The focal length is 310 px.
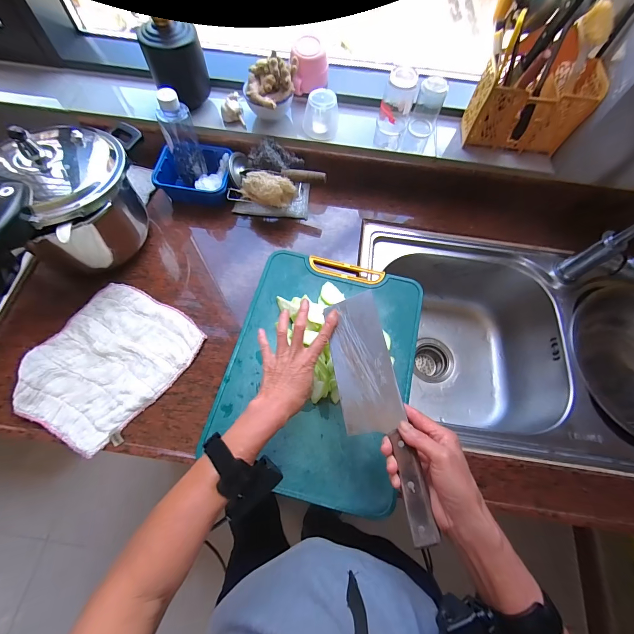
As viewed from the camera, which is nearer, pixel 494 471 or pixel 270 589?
pixel 270 589

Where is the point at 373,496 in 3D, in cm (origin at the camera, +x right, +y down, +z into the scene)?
(8.0, 25.4, 44.2)

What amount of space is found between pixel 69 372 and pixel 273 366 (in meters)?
0.35

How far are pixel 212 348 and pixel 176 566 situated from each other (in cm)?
31.5

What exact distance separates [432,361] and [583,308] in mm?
329

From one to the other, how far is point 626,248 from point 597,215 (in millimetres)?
110

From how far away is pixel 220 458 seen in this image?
0.32 meters

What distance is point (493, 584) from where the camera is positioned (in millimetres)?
278

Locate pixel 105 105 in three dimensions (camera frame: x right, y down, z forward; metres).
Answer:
(-0.518, -0.519, 0.769)

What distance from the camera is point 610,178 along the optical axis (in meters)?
0.62

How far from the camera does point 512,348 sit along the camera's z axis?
0.75 meters

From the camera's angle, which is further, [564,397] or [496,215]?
[496,215]

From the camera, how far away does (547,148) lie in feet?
2.05

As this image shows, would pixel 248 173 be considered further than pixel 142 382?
Yes

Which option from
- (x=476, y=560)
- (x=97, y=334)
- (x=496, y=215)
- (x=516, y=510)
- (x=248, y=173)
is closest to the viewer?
(x=476, y=560)

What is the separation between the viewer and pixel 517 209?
65.0cm

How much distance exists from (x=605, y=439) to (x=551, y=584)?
1009 mm

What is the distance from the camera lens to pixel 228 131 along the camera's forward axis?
0.64 m

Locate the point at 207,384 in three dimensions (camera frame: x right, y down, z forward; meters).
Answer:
(-0.180, 0.110, 0.515)

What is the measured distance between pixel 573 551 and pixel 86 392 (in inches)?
62.03

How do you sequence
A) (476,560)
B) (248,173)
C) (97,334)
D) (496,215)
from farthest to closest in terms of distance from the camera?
(496,215), (248,173), (97,334), (476,560)

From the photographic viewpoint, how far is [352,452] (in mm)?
469

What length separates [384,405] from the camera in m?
0.38
